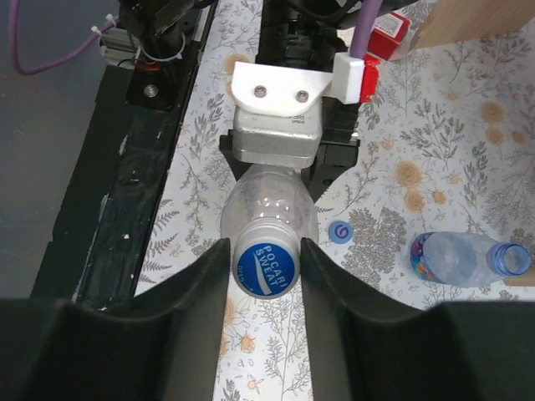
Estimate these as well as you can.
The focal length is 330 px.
Operator: Judging sizes from this photo as if everything were the same distance away, would you overestimate or underestimate the size of the bottle near <270, 212> relative to the blue cap near <340, 230>?
Robot: overestimate
Operator: If the bottle near <270, 212> and the blue cap near <340, 230> swapped places, would the bottle near <270, 212> look smaller to the camera afterward?
Robot: yes
